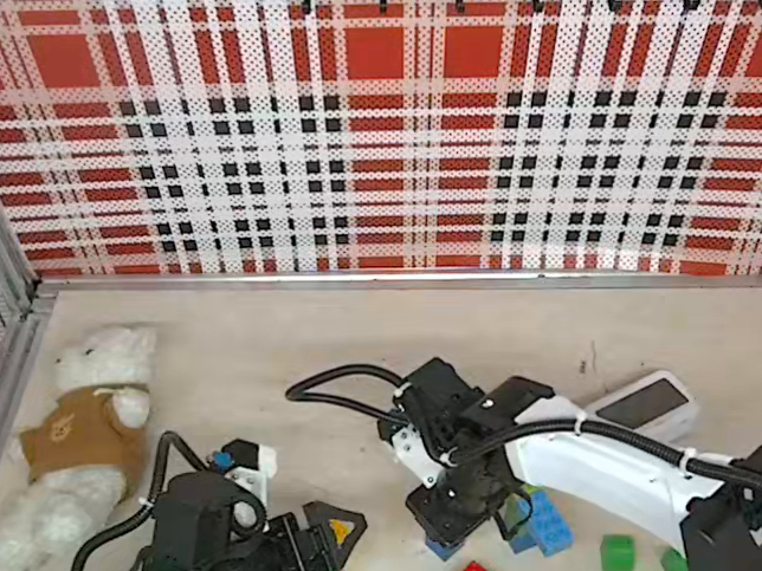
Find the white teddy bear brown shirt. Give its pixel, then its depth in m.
(79, 465), 0.934 m
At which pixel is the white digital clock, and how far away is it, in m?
(667, 411), 1.025 m
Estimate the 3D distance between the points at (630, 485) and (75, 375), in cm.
68.6
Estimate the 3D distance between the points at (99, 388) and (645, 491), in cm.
66.0
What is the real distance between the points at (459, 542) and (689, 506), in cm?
32.6
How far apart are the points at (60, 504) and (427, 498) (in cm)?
37.1
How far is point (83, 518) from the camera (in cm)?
87.7
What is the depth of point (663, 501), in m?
0.567
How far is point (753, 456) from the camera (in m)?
0.571
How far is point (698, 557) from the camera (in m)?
0.535
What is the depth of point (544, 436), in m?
0.657
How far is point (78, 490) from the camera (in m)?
0.913
